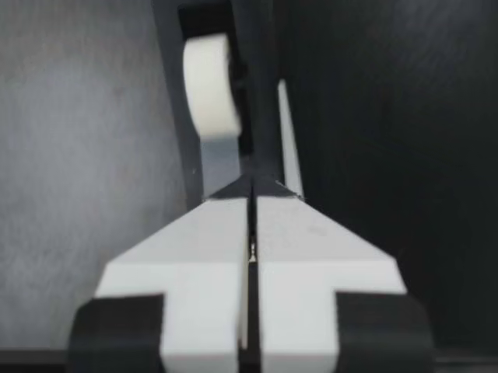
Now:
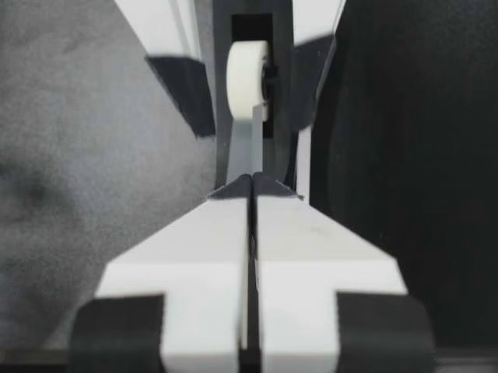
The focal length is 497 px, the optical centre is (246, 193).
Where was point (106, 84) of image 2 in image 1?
[17, 129]
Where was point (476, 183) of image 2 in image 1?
[489, 173]
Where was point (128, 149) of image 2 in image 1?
[56, 205]
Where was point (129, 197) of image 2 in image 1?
[68, 266]
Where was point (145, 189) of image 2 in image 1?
[88, 252]
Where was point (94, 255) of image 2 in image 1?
[33, 348]
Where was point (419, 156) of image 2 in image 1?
[417, 153]
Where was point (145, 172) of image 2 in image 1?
[83, 231]
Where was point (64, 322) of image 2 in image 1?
out of view
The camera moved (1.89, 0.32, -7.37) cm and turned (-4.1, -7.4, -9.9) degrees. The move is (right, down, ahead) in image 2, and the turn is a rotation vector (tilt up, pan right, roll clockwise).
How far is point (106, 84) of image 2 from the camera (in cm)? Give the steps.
In image 1: (17, 129)
Lens distortion: small
Without the rotation = (17, 129) rotated by (4.1, 7.4, 9.9) degrees = (105, 65)
Parallax in y = 65 - 84 = -19 px
Pixels from centre = 65 - 193 = -128 px
Depth = (focal length · move down - pixels from centre · move ahead) / parallax = (497 · 0.32 - (-128) · (-7.37)) / (-19) = (159.04 - 943.36) / (-19) = -784.32 / (-19) = 41.3 cm
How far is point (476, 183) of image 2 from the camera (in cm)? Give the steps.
In image 1: (489, 173)
Lens distortion: small
Without the rotation = (489, 173) rotated by (4.1, 7.4, 9.9) degrees = (578, 186)
Parallax in x = 578 - 476 = 102 px
Pixels from centre = 578 - 246 = 332 px
Depth = (focal length · move right - pixels from centre · move ahead) / parallax = (497 · 1.89 - 332 · (-7.37)) / 102 = (939.33 - (-2446.84)) / 102 = 3386.17 / 102 = 33.2 cm
